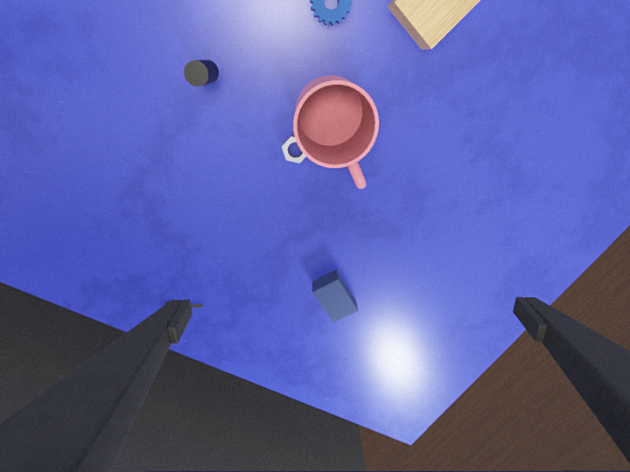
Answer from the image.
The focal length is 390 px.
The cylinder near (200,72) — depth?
Approximately 34.4 cm
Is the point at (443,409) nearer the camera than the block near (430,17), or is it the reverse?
The block near (430,17)
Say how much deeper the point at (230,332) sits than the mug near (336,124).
Approximately 11.7 cm
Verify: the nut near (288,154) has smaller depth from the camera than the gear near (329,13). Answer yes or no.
No
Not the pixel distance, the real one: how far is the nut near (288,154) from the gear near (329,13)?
Approximately 13.7 cm
